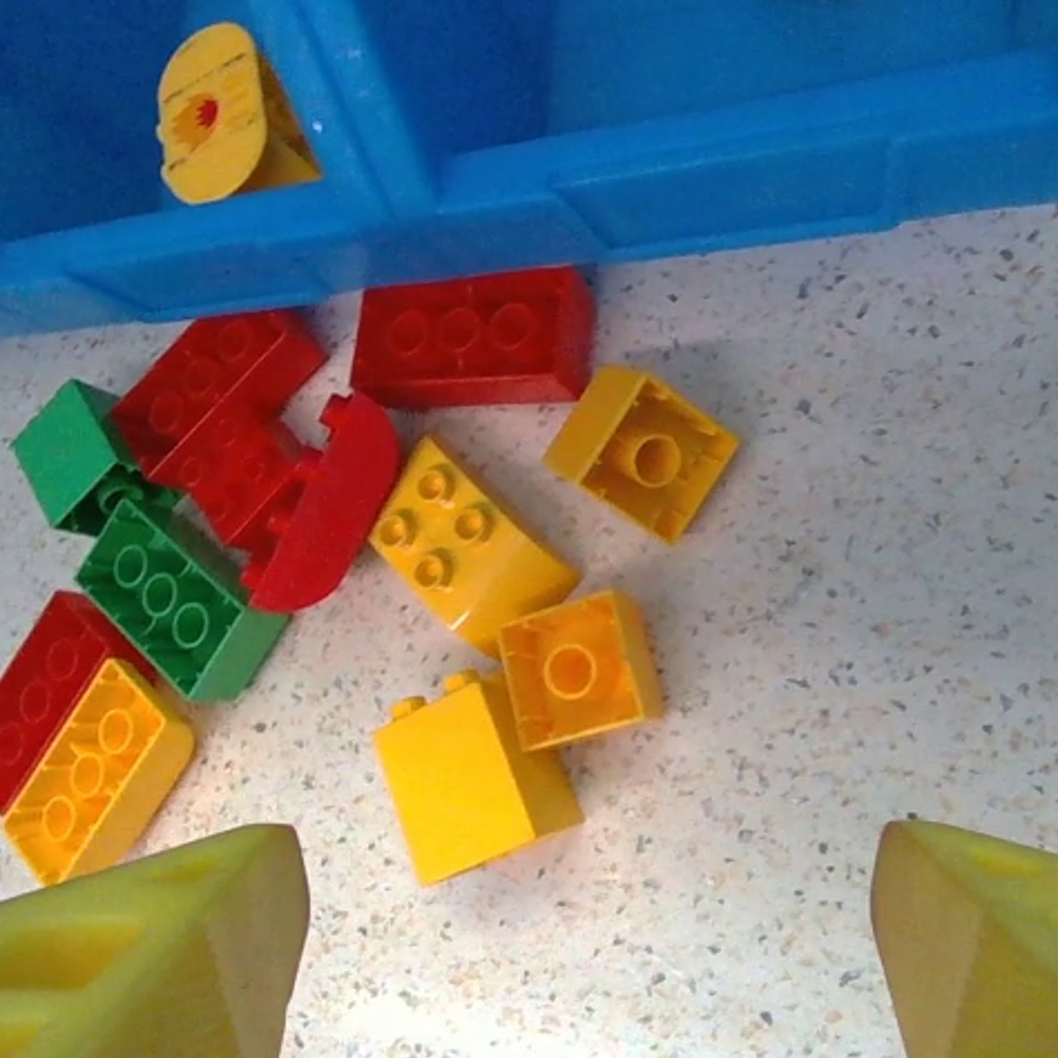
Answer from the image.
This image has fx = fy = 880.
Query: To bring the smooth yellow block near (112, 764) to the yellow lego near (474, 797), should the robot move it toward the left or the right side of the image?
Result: right
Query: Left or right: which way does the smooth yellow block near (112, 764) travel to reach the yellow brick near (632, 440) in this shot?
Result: right
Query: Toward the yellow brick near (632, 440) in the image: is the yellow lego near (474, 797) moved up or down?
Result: up
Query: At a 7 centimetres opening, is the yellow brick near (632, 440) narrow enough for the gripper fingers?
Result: yep
